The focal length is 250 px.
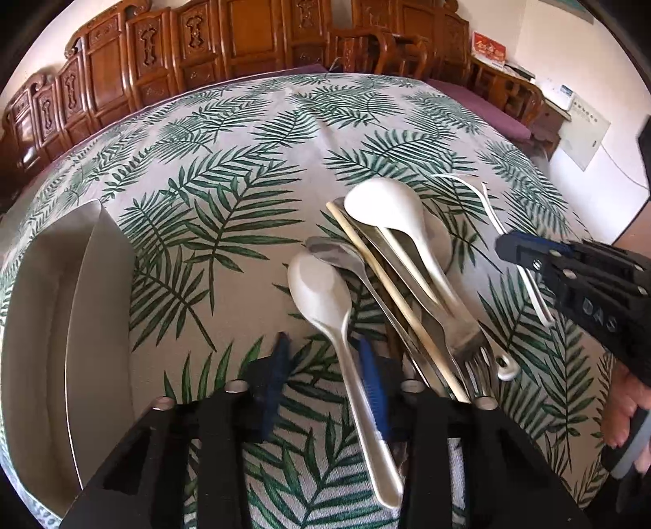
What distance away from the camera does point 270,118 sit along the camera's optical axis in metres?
0.268

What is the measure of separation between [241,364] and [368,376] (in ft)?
0.230

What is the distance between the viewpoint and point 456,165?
23.1cm

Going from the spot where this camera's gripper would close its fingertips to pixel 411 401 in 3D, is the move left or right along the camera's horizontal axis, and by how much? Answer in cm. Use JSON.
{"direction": "right", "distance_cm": 2.8}

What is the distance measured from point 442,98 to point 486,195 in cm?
35.6

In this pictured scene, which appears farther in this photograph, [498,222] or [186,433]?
[498,222]

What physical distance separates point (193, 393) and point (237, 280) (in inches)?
2.90

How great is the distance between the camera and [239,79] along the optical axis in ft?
2.417

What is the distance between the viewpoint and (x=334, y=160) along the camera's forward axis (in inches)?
8.56

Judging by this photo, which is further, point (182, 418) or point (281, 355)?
point (281, 355)

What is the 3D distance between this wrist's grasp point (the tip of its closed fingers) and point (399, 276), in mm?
59

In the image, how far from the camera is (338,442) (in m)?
0.104

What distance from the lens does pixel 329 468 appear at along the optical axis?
3.80 inches

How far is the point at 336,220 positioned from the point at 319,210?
0.016 metres

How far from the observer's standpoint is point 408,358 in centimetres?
12.4

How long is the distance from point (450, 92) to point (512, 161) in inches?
31.27

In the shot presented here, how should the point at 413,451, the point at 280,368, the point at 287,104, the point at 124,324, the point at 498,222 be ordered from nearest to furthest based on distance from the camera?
1. the point at 413,451
2. the point at 280,368
3. the point at 124,324
4. the point at 498,222
5. the point at 287,104

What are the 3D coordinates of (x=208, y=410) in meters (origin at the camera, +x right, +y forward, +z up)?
(-0.036, 0.064, -0.042)

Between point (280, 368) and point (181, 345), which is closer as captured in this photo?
point (280, 368)

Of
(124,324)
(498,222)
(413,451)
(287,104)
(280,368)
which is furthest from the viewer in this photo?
(287,104)

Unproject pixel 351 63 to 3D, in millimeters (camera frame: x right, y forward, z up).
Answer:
(92, 628, 737)

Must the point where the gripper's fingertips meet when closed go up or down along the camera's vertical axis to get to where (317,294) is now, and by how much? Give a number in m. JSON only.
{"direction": "up", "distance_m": 0.026}

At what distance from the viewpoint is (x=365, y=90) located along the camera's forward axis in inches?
13.92

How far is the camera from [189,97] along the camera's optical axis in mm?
351

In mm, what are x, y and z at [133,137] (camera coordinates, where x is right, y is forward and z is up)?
(-324, 279, 236)

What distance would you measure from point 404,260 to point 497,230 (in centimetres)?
11.7

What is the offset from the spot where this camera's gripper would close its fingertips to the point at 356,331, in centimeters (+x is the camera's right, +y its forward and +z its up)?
(1.8, 0.5, 0.5)
